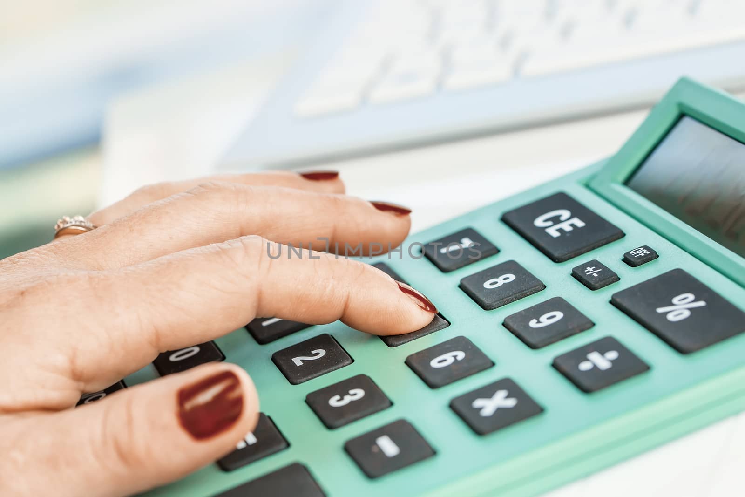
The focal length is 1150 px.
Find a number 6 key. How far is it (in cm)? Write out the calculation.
Pixel: (449, 362)
Opposite edges: (407, 365), (487, 357)
Size in pixels = sqrt((487 - 407)^2 + (365 - 357)^2) = 80 px
Real size ≈ 1.6 cm
Depth = focal length * real size / size in pixels = 1150 * 1.6 / 80 = 23.0 cm
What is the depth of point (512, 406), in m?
0.21
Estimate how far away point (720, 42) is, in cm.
30.7
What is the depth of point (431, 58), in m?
0.32
